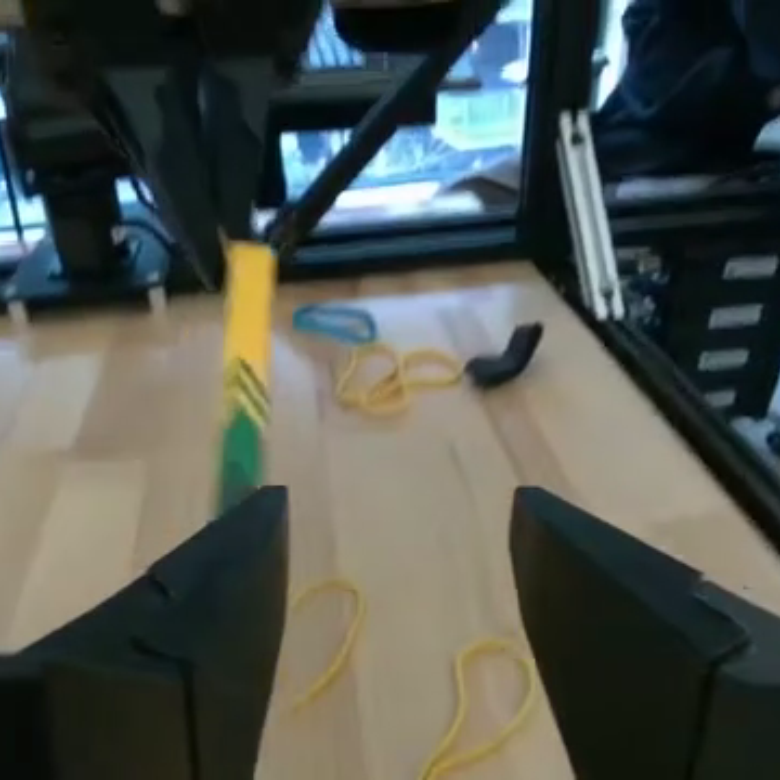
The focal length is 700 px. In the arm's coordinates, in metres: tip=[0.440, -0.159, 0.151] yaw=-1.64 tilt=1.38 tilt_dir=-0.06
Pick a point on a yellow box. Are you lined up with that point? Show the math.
Yellow box: at (245, 388)
Going straight down, the gripper lands: below the picture
Gap right in the picture ≈ -0.030 m
Gap up in the picture ≈ 0.051 m
Picture right, in the arm's axes = (cos(yaw), sin(yaw)) = (cos(-1.64), sin(-1.64)) = (-0.069, -0.998)
Picture up, in the arm's axes = (-sin(yaw), cos(yaw)) = (0.998, -0.069)
Move = gap right × picture right + gap up × picture up = -0.030 × (-0.069, -0.998) + 0.051 × (0.998, -0.069) = (0.053, 0.026) m
Goal = tip + move = (0.440, -0.159) + (0.053, 0.026) = (0.493, -0.133) m
Length of the move = √(0.053² + 0.026²) = 0.059 m
Lined up (within 0.02 m)? 0.059 ≥ 0.02, so no
